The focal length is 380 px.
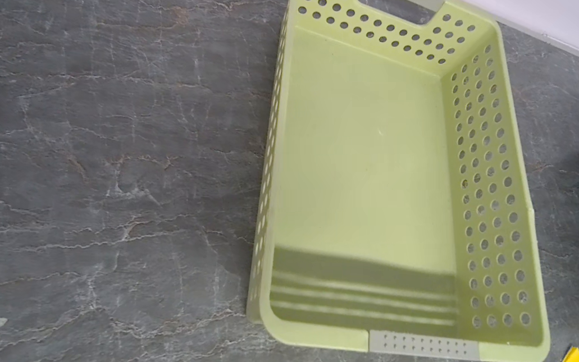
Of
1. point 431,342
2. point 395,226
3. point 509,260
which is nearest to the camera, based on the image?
point 431,342

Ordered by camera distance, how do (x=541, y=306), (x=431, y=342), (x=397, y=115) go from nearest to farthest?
1. (x=431, y=342)
2. (x=541, y=306)
3. (x=397, y=115)

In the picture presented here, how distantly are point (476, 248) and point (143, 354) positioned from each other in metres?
0.274

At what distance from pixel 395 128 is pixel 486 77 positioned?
0.099 m

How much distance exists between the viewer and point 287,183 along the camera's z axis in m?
0.321

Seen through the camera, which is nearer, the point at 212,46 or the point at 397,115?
the point at 212,46

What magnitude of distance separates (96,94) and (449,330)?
1.120 ft

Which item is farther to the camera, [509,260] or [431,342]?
[509,260]

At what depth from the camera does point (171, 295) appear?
0.271 m

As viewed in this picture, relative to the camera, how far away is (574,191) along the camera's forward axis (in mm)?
437

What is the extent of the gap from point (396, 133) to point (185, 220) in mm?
216

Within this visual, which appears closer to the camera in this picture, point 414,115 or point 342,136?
point 342,136

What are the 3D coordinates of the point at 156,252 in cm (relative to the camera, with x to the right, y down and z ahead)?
(-9.2, 4.7, 27.7)

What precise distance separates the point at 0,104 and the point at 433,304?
36.4 centimetres

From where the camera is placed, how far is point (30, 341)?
242mm

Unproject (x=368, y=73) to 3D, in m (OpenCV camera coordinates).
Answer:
(0.084, -0.105, 0.390)

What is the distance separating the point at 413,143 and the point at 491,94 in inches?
3.31

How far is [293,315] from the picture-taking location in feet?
0.946

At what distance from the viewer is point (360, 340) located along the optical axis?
0.211 meters

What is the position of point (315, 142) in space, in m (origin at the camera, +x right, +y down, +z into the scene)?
(0.025, -0.032, 0.342)

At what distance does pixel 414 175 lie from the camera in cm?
36.4

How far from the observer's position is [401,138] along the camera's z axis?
37.5cm

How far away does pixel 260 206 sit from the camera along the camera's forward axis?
11.58 inches
